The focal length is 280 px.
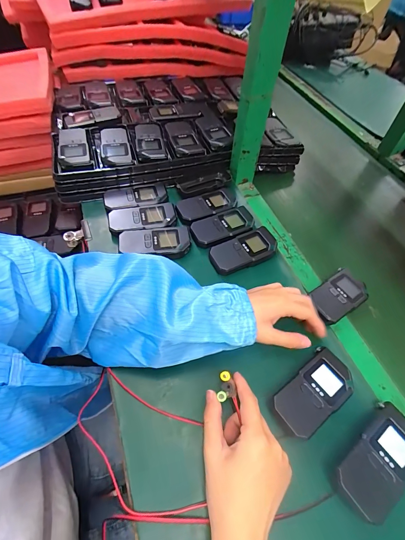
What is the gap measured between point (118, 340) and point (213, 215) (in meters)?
0.267

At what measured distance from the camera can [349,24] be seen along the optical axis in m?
0.862

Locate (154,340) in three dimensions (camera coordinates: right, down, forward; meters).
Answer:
(-0.057, 0.083, 0.329)

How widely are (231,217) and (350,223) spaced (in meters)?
0.381

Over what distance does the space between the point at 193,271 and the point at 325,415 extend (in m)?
0.272

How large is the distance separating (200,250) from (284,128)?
37.3 centimetres

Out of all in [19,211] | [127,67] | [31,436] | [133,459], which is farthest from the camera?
[127,67]

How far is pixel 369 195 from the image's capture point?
2.219 feet

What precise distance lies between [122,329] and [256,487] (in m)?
0.226

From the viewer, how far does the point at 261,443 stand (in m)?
0.259

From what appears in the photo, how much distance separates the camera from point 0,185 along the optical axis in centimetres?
63.3

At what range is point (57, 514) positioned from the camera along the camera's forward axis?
308mm

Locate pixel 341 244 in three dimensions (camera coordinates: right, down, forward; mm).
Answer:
(359, -66, 722)

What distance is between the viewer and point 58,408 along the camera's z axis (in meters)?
0.351

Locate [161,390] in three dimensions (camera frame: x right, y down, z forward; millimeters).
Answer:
(-50, 149, 346)

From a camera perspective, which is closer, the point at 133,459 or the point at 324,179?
the point at 133,459

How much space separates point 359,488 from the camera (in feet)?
0.920

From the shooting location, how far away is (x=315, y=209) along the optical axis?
0.701 metres

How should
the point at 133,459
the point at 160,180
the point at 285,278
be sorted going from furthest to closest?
the point at 160,180 > the point at 285,278 > the point at 133,459

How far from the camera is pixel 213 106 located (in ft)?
2.161

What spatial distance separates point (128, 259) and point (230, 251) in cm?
17.0

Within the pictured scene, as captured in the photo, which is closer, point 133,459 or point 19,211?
point 133,459

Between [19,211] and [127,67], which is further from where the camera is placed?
[127,67]
